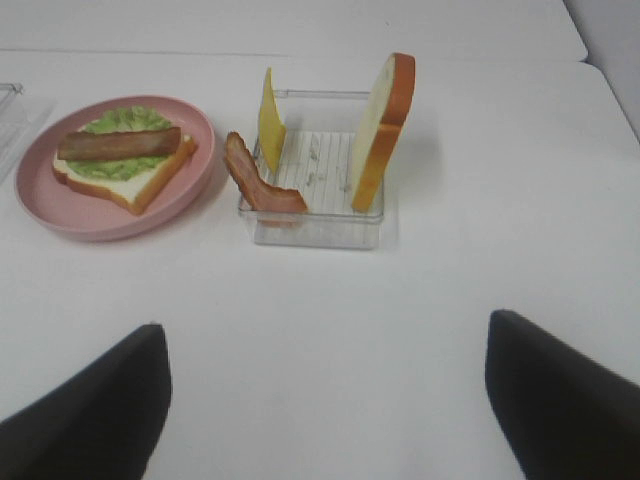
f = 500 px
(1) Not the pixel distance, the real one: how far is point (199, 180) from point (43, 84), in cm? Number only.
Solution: 33.6
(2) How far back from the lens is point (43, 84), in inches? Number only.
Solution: 26.7
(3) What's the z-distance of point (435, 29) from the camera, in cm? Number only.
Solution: 73.2
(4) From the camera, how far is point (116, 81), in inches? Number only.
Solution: 26.6
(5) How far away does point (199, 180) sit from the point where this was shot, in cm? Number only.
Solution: 50.3
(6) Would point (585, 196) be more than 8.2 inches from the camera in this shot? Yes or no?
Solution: yes
